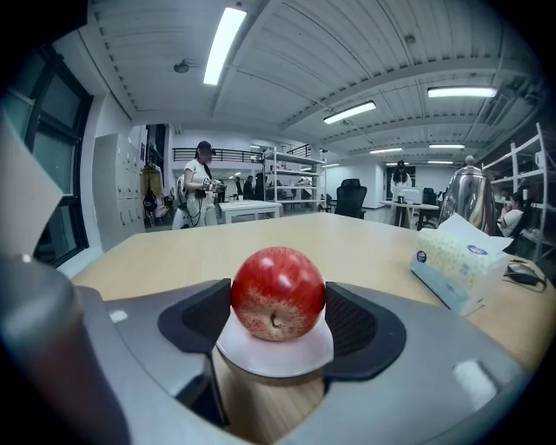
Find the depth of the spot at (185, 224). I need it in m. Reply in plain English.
The z-distance from the camera to the spot at (185, 224) is 1.488 metres.
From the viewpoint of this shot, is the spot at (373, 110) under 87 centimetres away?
no
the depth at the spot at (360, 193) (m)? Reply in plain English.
The spot at (360, 193) has a depth from the camera of 1.793 metres.
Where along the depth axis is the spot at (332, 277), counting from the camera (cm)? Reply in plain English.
The spot at (332, 277) is at a depth of 19.1 centimetres.
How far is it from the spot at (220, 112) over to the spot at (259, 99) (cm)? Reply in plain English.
Measured point to point, the spot at (220, 112) and the spot at (259, 99) are 103.5 centimetres apart.
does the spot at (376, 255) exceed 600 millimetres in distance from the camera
no
